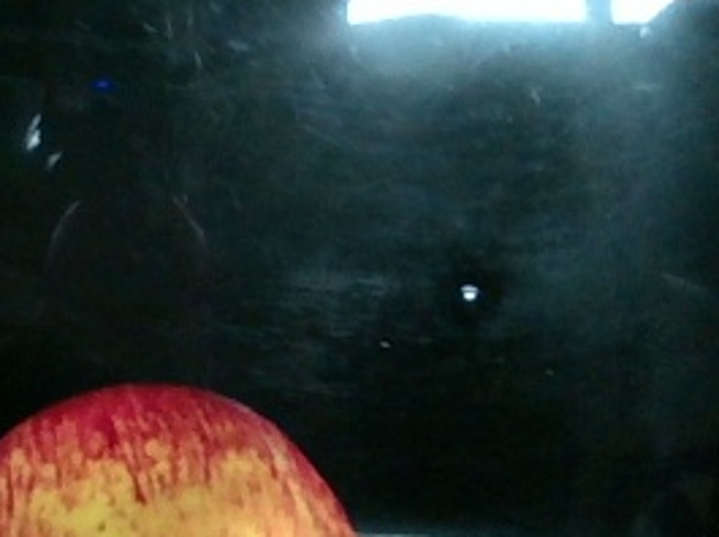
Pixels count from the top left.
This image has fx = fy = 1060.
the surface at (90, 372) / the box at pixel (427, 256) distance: 97 mm
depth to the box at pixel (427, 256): 294 mm
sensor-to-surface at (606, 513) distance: 325 mm
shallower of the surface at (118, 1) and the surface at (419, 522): the surface at (118, 1)
